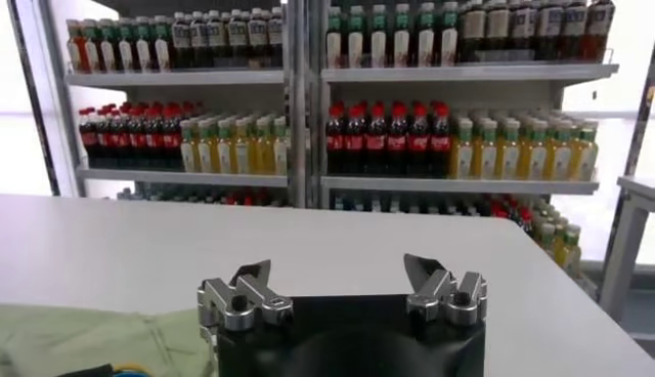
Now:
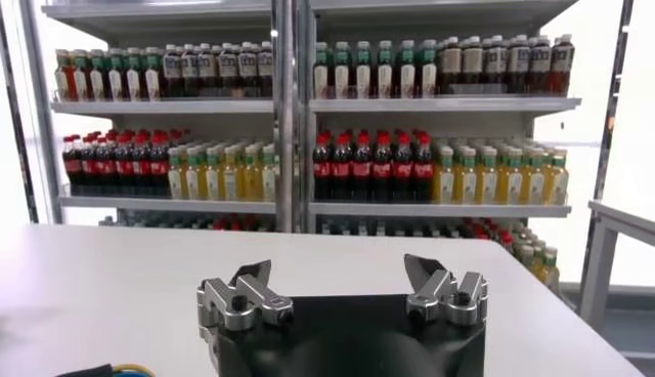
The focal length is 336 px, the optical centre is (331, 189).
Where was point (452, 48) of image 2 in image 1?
[476, 11]
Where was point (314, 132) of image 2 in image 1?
[328, 104]
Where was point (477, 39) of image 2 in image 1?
[503, 0]
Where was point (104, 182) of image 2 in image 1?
[120, 155]
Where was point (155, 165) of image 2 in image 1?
[167, 138]
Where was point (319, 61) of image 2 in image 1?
[332, 28]
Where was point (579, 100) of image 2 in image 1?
[616, 67]
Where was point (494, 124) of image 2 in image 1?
[519, 94]
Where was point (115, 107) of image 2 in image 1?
[126, 79]
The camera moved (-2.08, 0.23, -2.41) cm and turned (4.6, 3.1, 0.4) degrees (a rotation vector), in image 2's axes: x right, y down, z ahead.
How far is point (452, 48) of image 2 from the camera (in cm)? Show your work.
Match in image 1: (476, 11)
Lens distortion: small
With the camera's turn undone = (476, 11) rotated by (-4.6, -3.1, -0.4) degrees = (449, 47)
Parallax in x = 449 - 452 = -3 px, too small to triangulate
Depth by eye ≈ 111.0 cm
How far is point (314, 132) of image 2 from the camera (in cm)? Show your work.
Match in image 1: (328, 104)
Lens distortion: small
With the camera's turn undone = (328, 104) rotated by (-4.6, -3.1, -0.4) degrees = (309, 132)
Parallax in x = 309 - 314 = -5 px, too small to triangulate
Depth by eye ≈ 121.6 cm
